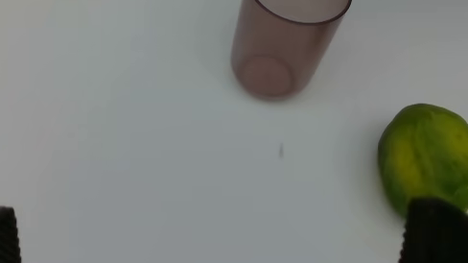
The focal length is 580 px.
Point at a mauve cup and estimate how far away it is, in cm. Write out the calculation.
Position in the image: (288, 27)
Opposite edges: (241, 2), (327, 47)
Size in pixels = √((327 - 241)² + (47 - 2)²) = 97 px
Actual size ≈ 6.4 cm
Depth = focal length × actual size / size in pixels = 580 × 6.4 / 97 = 38.3 cm
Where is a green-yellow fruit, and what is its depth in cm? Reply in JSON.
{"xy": [429, 155], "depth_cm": 36.0}
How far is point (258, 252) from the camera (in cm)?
36.5
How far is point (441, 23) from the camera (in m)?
0.50
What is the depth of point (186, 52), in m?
0.46
